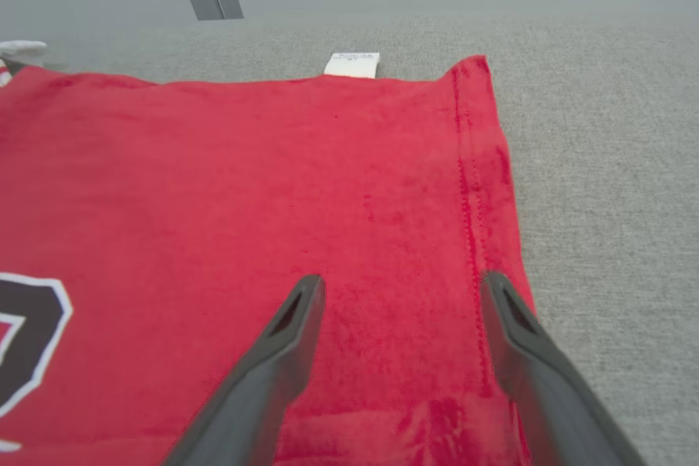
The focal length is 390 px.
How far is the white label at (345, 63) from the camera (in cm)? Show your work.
True size ~ 2.6 cm
Edge pixels: (328, 62), (377, 65)
Apparent size = sqrt((377 - 328)**2 + (65 - 62)**2) = 49 px
Distance from the camera = focal length * true size / apparent size = 390 * 2.6 / 49 = 20.7 cm
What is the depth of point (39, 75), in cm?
18.5
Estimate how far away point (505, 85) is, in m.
0.202
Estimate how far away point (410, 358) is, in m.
0.111
